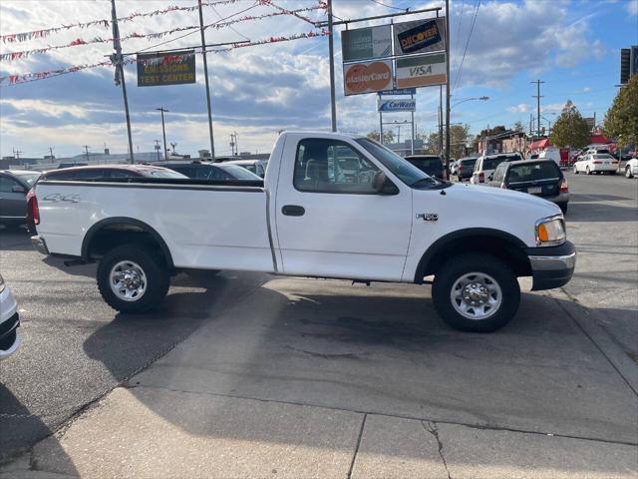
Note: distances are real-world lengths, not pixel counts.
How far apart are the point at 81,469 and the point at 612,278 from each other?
7090 mm

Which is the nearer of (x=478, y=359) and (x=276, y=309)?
(x=478, y=359)

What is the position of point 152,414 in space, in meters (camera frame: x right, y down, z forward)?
(-1.19, 1.25, 3.62)

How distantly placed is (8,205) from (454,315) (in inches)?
453

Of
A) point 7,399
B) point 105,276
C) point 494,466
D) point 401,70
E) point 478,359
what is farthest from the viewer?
point 401,70

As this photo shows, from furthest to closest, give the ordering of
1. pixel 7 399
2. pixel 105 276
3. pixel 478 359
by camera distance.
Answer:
pixel 105 276
pixel 478 359
pixel 7 399

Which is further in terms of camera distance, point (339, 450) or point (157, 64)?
point (157, 64)

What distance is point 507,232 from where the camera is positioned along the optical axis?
16.0 ft

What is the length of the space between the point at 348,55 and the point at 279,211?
16863mm

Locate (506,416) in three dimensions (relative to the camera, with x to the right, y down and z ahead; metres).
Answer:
(1.32, 1.24, 3.56)

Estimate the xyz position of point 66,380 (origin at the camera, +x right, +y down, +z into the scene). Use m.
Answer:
(-2.08, 1.16, 4.17)

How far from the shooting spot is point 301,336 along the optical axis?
5.17 meters

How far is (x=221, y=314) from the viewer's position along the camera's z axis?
600cm

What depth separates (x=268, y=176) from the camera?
5.34 m

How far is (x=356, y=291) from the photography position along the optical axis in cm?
690

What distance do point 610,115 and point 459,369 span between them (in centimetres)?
4584

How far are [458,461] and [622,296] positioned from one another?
4527 mm

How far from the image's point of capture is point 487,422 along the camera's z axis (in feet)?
11.4

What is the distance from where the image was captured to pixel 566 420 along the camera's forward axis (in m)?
3.52

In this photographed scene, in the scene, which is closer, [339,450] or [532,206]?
[339,450]

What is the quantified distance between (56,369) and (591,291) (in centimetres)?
633

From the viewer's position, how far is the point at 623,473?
295 centimetres

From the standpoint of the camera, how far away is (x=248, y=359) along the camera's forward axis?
4.59 m
